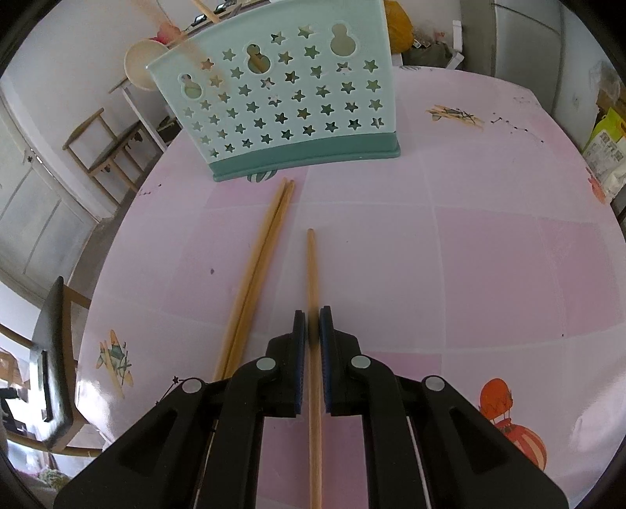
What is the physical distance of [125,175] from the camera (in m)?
1.04

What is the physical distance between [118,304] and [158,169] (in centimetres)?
22.3

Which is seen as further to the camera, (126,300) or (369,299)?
(126,300)

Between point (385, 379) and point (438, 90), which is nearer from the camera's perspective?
point (385, 379)

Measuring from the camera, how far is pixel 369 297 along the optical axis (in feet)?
0.43

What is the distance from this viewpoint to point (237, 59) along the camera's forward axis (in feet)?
0.39

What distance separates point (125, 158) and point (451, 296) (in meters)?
2.01

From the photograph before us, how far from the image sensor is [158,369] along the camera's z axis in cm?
13.5

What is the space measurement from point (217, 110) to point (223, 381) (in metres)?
0.19

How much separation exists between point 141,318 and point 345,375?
0.581 ft

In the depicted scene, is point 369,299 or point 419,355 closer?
point 419,355

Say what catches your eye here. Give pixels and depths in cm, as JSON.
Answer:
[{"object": "mint-green star-perforated plastic holder", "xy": [289, 98], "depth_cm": 14.9}]

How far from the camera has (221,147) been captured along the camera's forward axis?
192 millimetres

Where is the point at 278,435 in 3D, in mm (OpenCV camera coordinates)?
(-16, 93, 101)

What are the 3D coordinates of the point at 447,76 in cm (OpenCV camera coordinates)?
(23.0, -30.5, 26.7)

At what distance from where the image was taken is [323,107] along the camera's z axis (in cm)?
15.4

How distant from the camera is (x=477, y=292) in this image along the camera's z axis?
113mm

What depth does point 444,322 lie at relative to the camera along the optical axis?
0.11m
